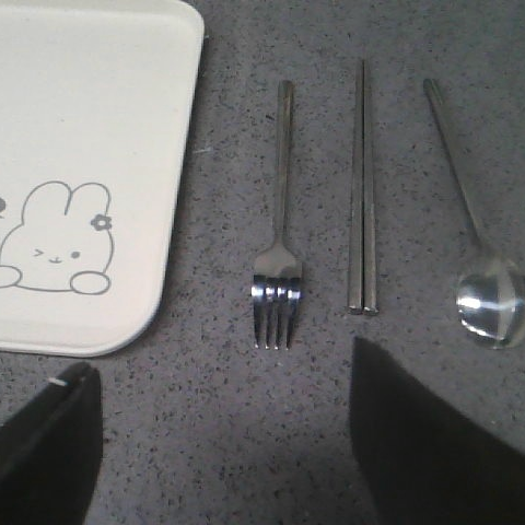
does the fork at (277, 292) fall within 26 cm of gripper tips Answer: Yes
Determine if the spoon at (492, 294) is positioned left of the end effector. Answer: No
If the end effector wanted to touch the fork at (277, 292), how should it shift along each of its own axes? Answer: Right 2.5 cm, down 4.3 cm and forward 14.6 cm
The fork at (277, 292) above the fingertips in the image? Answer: Yes
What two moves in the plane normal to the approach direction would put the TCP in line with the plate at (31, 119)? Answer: Left 12.2 cm and up 2.8 cm
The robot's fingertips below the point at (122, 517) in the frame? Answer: No
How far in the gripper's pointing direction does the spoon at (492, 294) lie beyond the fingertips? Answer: Around 14.8 cm
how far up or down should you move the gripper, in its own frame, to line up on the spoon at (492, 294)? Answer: Down 4.5 cm
